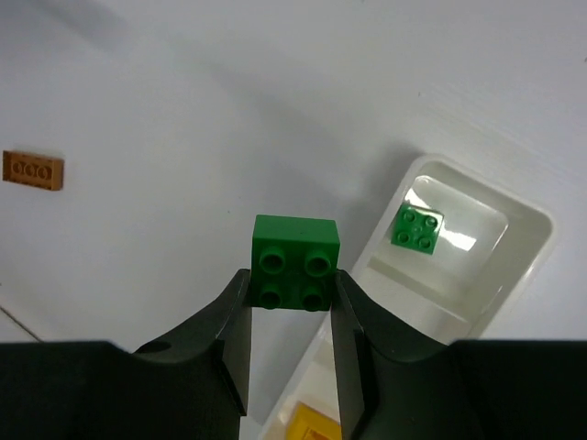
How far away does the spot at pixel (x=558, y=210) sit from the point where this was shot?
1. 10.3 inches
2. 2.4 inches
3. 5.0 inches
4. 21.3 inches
1. 10.3 inches
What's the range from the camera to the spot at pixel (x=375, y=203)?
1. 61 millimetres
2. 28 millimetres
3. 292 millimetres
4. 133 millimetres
3. 292 millimetres
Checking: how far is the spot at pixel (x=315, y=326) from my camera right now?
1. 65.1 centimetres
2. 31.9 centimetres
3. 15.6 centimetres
2. 31.9 centimetres
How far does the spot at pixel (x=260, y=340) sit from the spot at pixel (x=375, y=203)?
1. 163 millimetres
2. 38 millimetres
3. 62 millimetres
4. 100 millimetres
1. 163 millimetres
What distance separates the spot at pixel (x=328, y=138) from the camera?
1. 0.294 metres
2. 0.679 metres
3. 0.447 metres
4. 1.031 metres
1. 0.294 metres
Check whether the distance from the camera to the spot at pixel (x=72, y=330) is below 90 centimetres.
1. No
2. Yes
2. Yes
